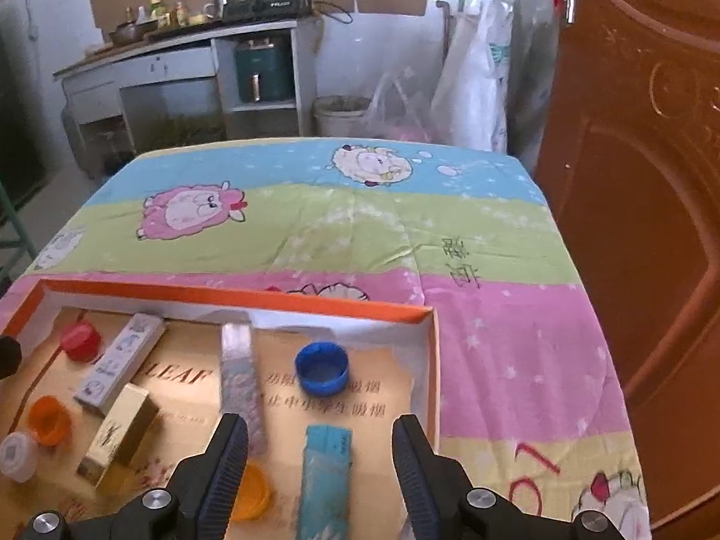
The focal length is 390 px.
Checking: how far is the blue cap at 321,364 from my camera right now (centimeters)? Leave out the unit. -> 21.9
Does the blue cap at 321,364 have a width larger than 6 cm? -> No.
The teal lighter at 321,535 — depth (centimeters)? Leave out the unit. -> 14.9
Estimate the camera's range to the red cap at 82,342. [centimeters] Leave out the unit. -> 23.4
